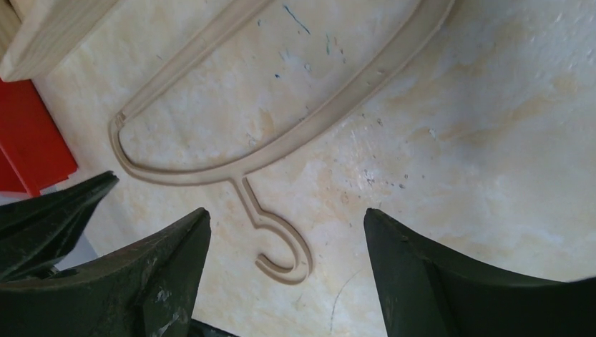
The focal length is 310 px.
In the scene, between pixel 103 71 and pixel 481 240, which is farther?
pixel 103 71

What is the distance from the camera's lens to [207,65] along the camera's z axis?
24.4 centimetres

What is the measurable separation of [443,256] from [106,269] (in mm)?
89

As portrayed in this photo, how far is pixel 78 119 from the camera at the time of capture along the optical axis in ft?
1.436

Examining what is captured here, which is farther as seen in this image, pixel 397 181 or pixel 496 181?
pixel 397 181

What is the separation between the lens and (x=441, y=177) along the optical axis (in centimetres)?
17.4

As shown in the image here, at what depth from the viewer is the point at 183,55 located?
0.255 metres

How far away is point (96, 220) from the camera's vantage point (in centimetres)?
60.0

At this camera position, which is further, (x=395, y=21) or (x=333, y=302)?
(x=333, y=302)

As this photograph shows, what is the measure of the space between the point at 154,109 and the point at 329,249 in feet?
0.728

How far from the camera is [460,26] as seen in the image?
0.459 feet

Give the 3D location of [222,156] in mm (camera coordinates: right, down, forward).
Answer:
(-68, -11, 282)

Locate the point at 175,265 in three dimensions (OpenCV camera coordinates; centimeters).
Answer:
(-4.1, 3.2, 10.2)

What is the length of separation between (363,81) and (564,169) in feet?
0.345

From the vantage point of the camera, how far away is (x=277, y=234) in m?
0.278

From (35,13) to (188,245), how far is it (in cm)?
28.2

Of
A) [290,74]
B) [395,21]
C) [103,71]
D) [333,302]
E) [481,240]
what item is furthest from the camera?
[103,71]

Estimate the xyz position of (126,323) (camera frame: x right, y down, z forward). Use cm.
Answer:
(-4.1, 3.7, 7.2)

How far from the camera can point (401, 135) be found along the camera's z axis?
0.582 ft

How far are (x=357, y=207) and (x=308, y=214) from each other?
0.047 meters

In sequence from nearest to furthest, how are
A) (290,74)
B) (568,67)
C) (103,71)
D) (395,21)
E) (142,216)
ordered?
(568,67) → (395,21) → (290,74) → (103,71) → (142,216)

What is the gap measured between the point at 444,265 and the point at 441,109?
0.104m

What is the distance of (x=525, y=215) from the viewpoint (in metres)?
0.157
